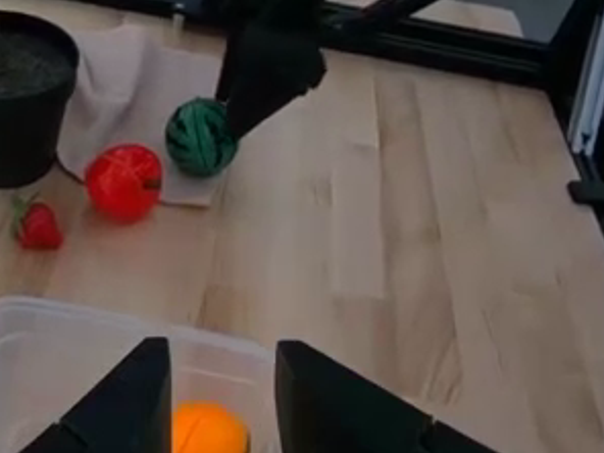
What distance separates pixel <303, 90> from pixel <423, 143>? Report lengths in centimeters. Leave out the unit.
25.6
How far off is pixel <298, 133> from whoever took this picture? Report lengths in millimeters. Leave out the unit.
641
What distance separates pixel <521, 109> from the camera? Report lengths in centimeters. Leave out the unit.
76.9
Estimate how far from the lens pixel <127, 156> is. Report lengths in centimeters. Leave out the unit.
48.1
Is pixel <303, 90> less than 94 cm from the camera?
yes
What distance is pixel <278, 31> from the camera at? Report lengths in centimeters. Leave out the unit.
42.2
